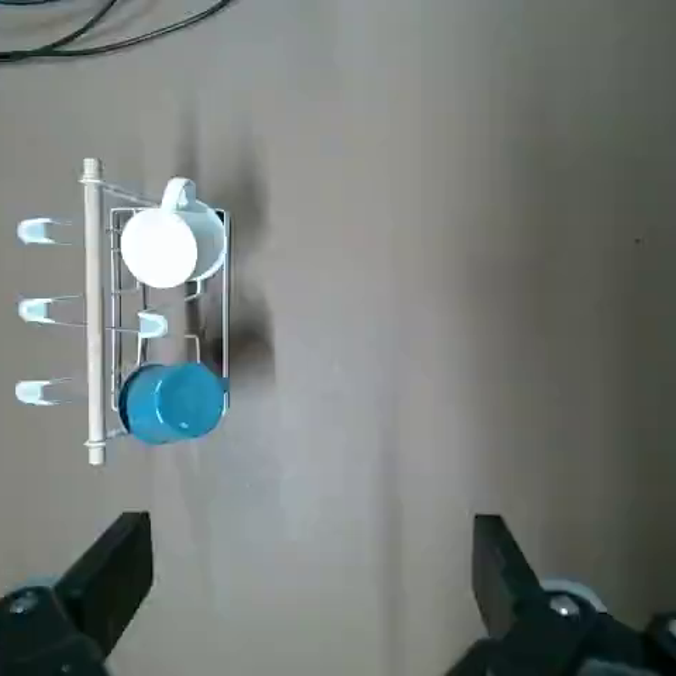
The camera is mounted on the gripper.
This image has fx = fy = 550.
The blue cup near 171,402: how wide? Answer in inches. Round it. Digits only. 4
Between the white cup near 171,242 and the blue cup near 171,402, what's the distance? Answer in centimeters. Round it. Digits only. 13
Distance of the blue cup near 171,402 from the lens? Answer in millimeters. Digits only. 457
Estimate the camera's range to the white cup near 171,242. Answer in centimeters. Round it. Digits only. 45
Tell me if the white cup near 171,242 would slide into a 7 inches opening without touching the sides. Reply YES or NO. YES
